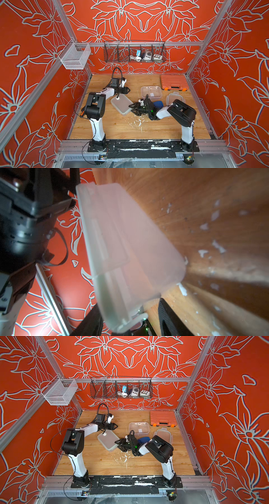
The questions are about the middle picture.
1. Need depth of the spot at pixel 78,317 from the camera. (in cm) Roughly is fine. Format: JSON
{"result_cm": 57}
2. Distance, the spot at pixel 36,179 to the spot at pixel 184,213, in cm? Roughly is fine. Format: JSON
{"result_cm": 16}
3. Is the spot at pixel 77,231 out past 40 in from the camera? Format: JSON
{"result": false}
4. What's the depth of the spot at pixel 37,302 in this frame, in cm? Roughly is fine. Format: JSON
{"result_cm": 50}
